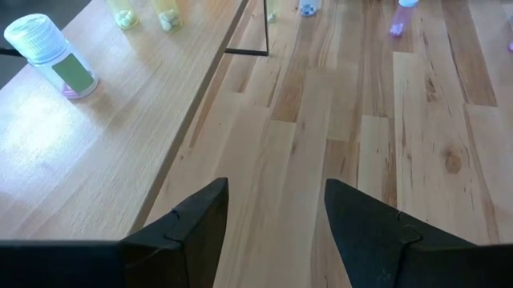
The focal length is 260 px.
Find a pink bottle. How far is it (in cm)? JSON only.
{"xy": [52, 56], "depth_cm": 19.4}
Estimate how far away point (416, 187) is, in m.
0.30
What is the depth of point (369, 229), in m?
0.07
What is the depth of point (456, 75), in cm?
38.6
